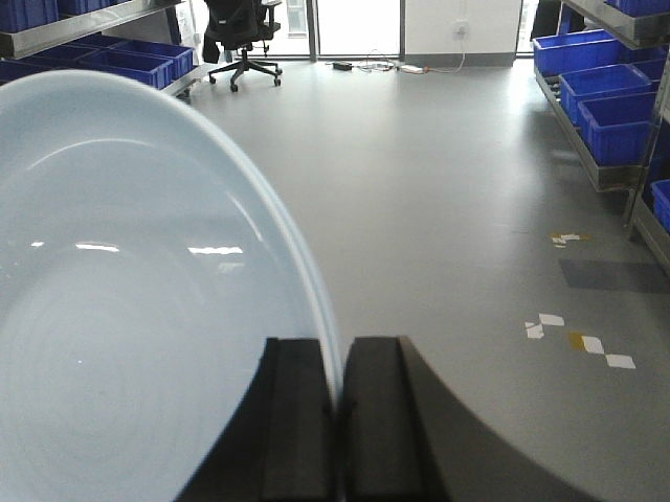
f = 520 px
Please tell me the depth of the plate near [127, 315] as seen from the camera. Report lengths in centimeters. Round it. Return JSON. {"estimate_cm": 16}
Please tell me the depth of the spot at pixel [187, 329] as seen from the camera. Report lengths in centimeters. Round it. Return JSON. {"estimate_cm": 15}
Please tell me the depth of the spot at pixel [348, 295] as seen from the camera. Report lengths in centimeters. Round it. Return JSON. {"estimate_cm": 176}
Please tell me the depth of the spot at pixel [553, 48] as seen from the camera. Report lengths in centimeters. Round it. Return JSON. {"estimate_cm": 317}
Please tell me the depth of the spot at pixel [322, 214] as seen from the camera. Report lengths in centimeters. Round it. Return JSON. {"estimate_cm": 227}
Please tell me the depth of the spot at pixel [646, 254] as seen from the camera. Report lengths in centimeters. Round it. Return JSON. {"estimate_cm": 184}
